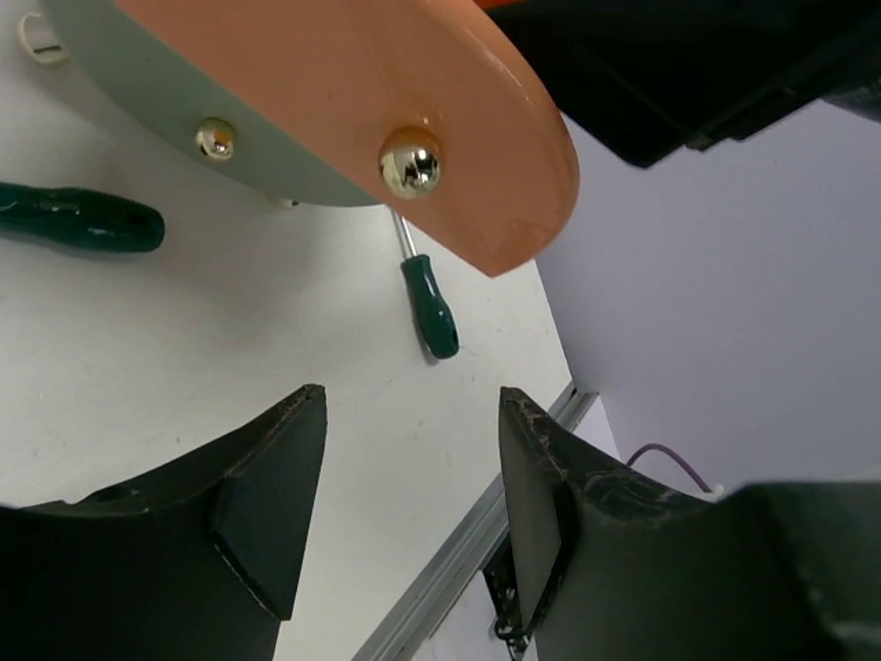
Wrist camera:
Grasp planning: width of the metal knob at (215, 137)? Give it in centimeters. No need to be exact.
2
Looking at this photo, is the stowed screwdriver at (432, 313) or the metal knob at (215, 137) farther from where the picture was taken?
stowed screwdriver
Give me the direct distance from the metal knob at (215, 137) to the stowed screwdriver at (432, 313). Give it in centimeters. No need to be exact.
25
